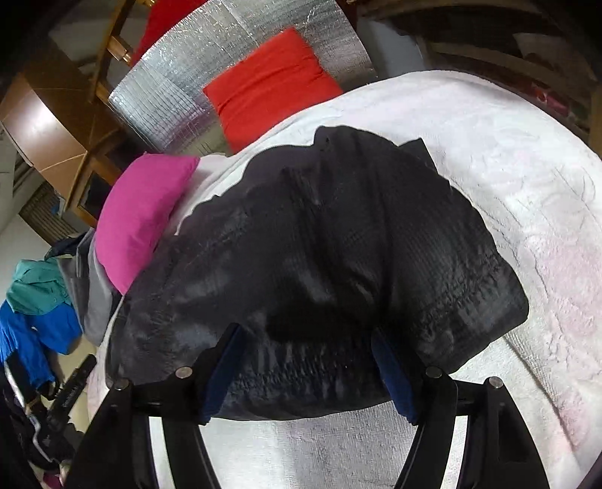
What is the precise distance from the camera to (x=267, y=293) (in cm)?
13.2

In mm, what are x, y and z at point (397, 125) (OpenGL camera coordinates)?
(131, 199, -266)

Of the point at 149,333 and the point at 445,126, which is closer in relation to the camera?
the point at 149,333

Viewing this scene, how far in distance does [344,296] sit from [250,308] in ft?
0.183

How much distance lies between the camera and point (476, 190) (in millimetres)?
158

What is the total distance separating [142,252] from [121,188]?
0.226m

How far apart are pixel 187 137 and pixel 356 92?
28.94 inches

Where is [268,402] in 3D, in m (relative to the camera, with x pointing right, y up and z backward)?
(-0.019, -0.071, -0.104)

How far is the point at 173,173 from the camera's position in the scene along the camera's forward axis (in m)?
0.418

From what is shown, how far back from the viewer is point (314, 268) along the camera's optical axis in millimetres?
126

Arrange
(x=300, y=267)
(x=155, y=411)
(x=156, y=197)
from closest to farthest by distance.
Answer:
(x=155, y=411)
(x=300, y=267)
(x=156, y=197)

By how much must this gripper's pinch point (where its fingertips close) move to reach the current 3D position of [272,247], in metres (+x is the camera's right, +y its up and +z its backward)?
(-0.022, 0.048, -0.018)

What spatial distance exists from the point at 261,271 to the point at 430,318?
100 mm

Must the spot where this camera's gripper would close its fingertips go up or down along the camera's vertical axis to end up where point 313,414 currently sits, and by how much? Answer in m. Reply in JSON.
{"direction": "down", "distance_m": 0.043}

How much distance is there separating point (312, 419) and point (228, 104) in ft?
2.806

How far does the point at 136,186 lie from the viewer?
434mm

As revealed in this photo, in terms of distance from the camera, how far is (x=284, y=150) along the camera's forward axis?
0.866ft

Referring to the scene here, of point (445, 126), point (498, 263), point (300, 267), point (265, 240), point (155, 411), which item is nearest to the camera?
point (155, 411)

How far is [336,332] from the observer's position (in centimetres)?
10.7

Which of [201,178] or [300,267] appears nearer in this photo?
[300,267]

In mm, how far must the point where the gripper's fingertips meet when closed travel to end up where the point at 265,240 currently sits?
65

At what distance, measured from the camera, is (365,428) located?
0.114 metres

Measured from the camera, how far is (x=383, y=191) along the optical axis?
0.137 m

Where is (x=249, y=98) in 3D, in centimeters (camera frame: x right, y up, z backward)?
(-17.6, 52.3, -57.3)

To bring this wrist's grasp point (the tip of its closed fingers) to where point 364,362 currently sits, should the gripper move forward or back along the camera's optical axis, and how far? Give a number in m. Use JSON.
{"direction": "back", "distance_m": 0.032}

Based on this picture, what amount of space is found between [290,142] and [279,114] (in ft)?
0.792

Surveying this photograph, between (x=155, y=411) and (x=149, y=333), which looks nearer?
(x=155, y=411)
